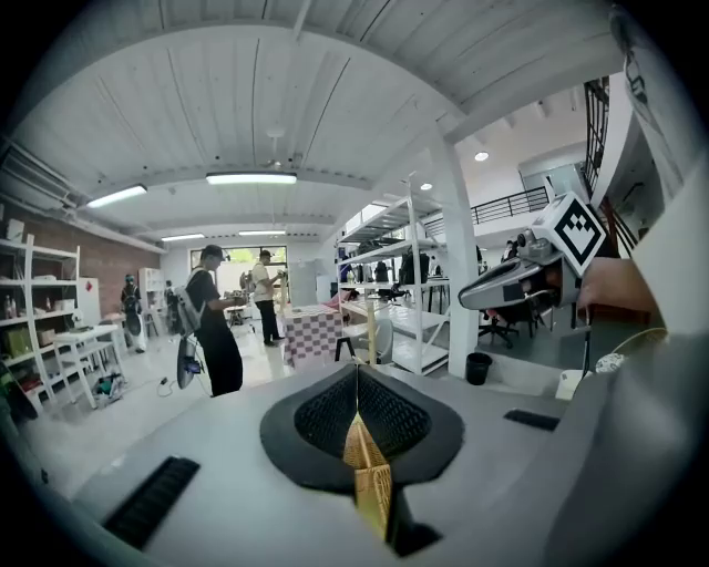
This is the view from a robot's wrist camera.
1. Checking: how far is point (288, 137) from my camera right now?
1.549 m
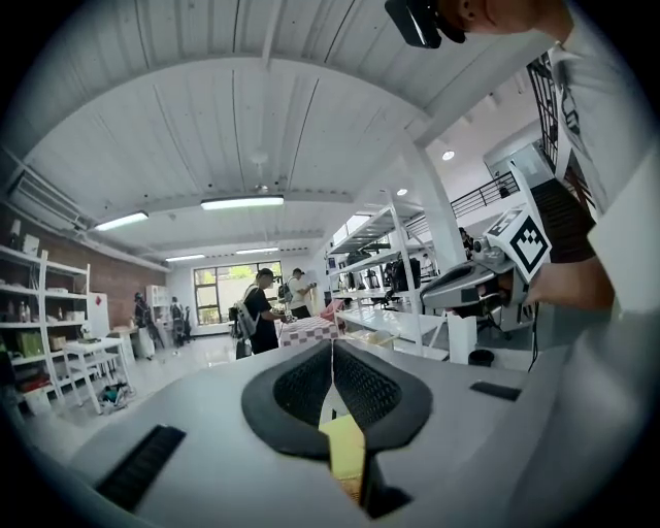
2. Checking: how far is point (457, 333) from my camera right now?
1.195 m
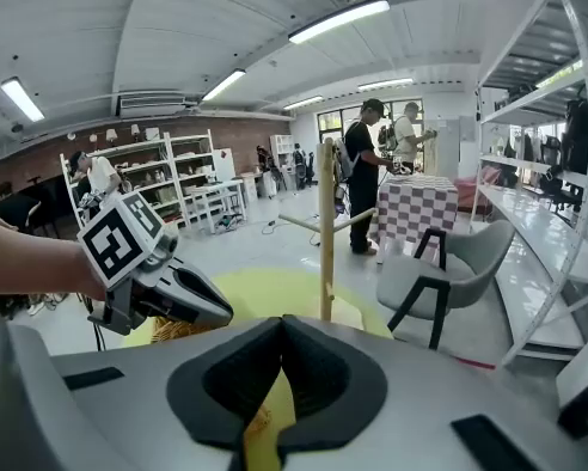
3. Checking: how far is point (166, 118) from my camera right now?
2.982 m
